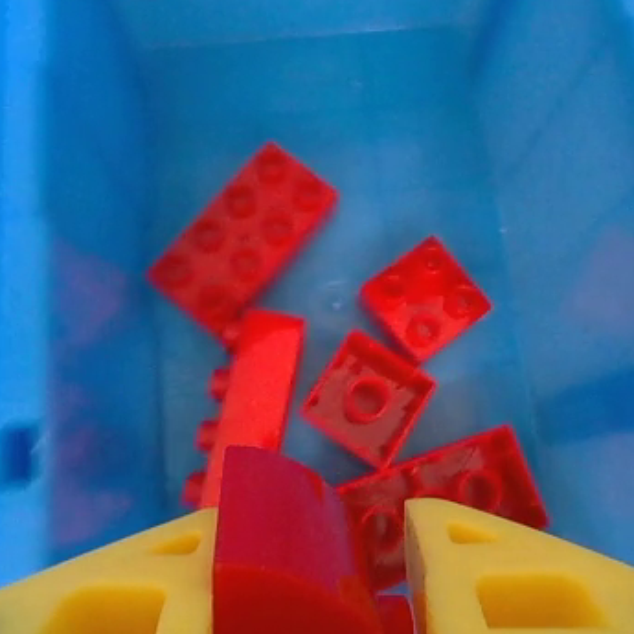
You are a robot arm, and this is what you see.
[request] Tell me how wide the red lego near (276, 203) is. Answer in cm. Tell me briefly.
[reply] Roughly 3.2 cm.
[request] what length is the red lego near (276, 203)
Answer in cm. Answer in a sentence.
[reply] It's about 6.4 cm long.
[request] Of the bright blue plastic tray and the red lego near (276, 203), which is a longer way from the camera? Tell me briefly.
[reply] the red lego
